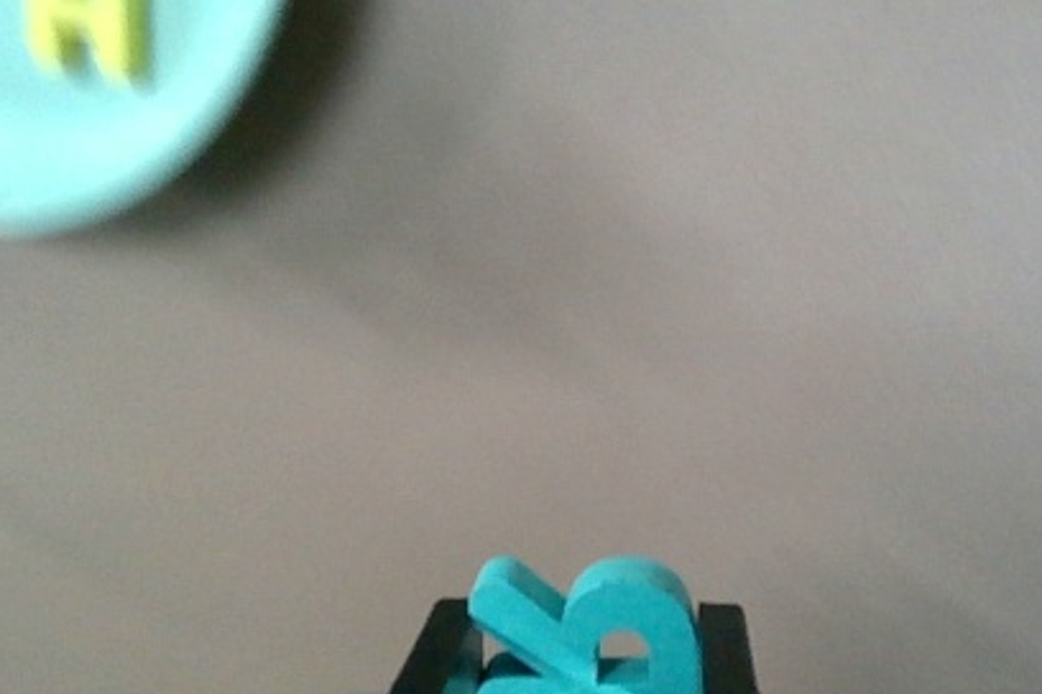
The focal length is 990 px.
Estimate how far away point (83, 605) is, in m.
0.326
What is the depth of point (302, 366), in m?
0.287
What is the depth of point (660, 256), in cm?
25.9
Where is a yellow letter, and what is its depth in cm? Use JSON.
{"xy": [105, 11], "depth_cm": 25.8}
